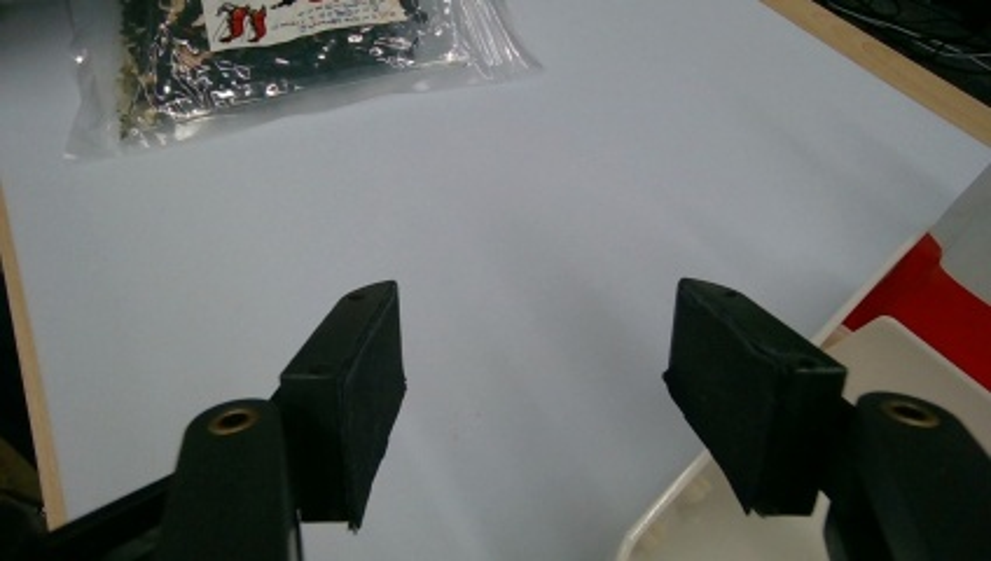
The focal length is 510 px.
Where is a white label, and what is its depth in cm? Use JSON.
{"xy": [253, 31], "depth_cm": 31.5}
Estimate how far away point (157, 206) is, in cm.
26.8
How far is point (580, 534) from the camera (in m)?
0.193
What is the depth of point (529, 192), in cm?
28.2
